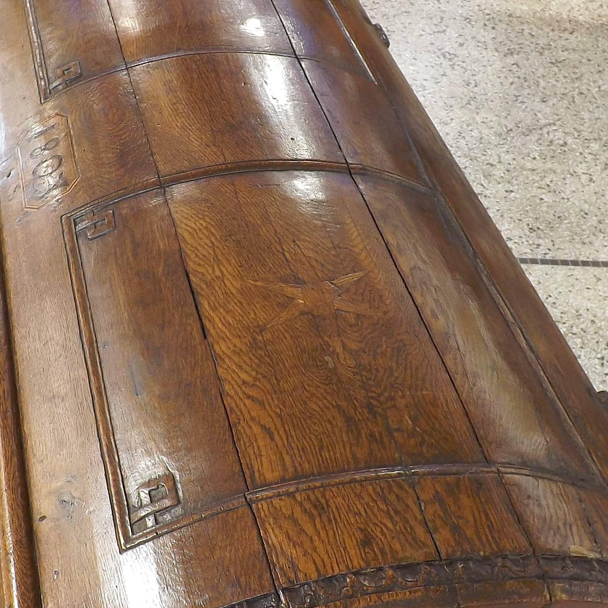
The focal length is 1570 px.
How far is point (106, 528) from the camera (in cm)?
163.8
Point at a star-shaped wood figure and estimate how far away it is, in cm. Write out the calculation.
Position in the image: (314, 297)
Edge pixels: (253, 285), (366, 272)
Span in the image = sqrt((366 - 253)^2 + (285 - 272)^2) = 114 px
Physical span ≈ 13.3 cm
Distance from the camera = focal length * physical span / span in the image = 1570 * 13.3 / 114 = 183.2 cm
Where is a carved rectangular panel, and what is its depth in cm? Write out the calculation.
Position in the image: (143, 377)
Edge pixels: (114, 204), (184, 522)
Span in the image = sqrt((184 - 114)^2 + (522 - 204)^2) = 326 px
Physical span ≈ 36.3 cm
Distance from the camera = focal length * physical span / span in the image = 1570 * 36.3 / 326 = 174.8 cm
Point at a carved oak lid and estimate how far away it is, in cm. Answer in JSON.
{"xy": [255, 333], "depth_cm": 177.3}
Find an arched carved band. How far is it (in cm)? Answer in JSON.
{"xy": [397, 582], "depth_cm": 154.8}
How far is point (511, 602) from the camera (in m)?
1.574
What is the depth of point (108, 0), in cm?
226.6
